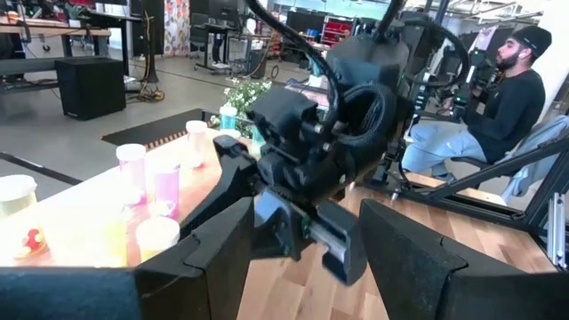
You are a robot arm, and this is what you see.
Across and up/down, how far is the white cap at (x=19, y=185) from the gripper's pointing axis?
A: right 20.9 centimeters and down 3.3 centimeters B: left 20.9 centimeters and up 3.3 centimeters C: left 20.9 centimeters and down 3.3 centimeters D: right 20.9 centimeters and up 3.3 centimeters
C
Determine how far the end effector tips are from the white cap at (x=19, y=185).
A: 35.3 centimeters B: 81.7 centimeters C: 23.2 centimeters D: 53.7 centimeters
C
